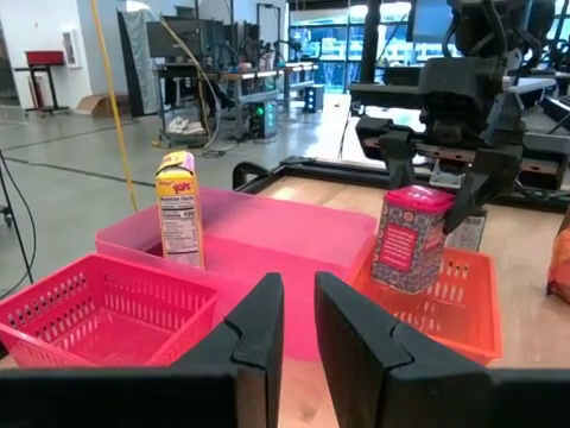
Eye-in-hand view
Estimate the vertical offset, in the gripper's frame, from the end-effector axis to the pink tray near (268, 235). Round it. 14 centimetres down
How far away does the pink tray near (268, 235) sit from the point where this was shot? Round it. 52 centimetres
